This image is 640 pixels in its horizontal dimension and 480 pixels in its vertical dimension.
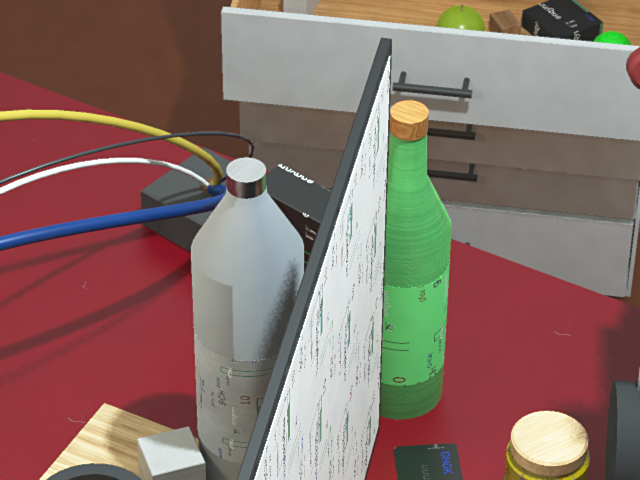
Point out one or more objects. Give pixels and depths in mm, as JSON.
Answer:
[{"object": "jar", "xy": [547, 448], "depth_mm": 1786}]

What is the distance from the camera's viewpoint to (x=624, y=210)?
334.8cm

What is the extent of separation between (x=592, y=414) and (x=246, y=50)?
1.15m

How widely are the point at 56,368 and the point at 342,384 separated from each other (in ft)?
1.62

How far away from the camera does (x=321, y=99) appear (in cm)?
304.4

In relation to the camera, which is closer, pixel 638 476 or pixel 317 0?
pixel 638 476

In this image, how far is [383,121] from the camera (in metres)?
1.62

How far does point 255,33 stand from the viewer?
2.99 metres

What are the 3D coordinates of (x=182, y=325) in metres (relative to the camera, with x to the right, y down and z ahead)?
(-0.123, 0.077, 2.070)

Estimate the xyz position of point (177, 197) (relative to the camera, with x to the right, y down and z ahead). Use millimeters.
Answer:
(-132, -39, 2139)

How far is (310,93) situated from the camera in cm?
304.0

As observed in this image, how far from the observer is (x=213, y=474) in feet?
6.26

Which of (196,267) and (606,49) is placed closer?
(196,267)

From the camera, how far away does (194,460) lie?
6.163ft

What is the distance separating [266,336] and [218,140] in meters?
1.98

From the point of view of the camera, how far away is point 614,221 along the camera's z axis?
11.049 feet

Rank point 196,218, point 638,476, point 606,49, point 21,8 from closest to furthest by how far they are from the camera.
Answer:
point 638,476
point 196,218
point 606,49
point 21,8

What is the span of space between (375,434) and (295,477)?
390 millimetres
